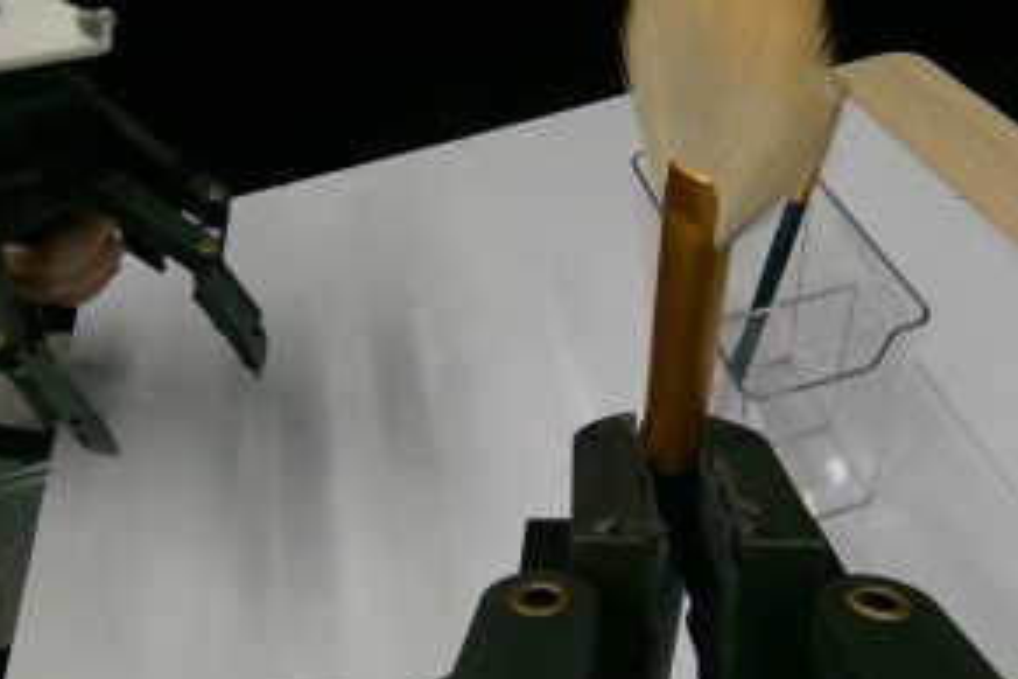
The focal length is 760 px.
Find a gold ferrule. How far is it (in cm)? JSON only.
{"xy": [694, 260], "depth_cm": 8.3}
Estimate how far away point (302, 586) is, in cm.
31.7
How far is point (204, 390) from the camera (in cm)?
40.1
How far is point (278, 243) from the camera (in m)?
0.475
